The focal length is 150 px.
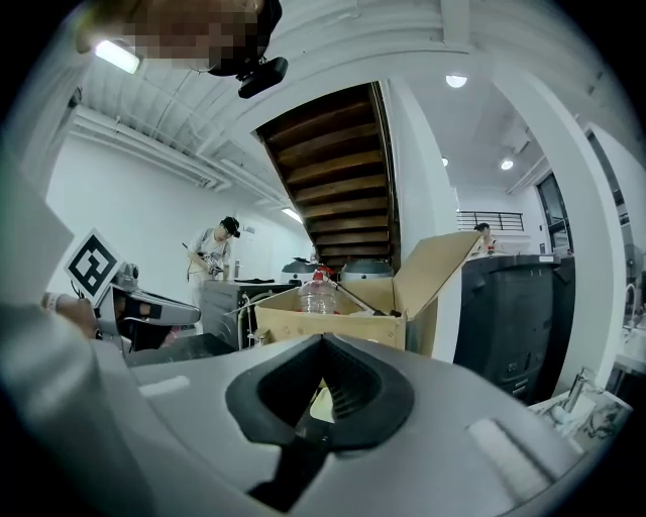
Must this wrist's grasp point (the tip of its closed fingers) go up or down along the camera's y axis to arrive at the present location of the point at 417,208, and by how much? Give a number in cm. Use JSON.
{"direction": "up", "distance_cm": 36.6}

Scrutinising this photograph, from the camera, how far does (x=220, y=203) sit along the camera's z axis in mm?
2233

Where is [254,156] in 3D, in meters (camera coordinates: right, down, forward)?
(-0.844, -1.269, 1.591)

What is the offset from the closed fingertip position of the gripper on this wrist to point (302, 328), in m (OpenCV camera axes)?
(-0.057, 0.162, 0.338)

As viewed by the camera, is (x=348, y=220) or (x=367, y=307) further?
(x=348, y=220)

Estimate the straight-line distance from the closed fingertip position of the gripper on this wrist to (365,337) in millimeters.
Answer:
310

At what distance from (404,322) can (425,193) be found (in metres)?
0.605

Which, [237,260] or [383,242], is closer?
[383,242]

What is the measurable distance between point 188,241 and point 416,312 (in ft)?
8.778

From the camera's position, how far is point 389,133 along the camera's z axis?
1367mm

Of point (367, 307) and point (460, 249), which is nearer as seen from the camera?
point (460, 249)

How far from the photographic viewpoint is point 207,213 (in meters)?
2.048

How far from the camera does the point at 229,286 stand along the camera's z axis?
85.8 centimetres

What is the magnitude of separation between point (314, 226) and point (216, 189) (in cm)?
171.7

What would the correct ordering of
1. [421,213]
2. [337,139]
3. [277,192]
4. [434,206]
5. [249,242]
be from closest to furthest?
[434,206] < [421,213] < [337,139] < [277,192] < [249,242]

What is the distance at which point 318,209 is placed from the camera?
205.8 centimetres

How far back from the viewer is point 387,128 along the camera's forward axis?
132.9 cm

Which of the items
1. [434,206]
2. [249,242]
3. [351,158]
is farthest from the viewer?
[249,242]

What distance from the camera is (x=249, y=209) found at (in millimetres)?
2792

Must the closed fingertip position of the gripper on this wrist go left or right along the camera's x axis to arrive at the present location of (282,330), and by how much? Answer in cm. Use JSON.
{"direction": "left", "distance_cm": 13.4}

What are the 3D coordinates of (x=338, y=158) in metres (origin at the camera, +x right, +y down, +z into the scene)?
(0.171, -1.116, 1.514)

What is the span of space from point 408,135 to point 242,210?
282.8 centimetres

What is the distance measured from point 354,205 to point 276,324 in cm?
172.9

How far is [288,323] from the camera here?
1.553ft

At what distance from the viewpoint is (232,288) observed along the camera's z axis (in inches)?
33.15

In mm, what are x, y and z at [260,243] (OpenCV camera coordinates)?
(-1316, -313, 3092)

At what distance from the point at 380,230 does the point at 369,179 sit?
780 mm
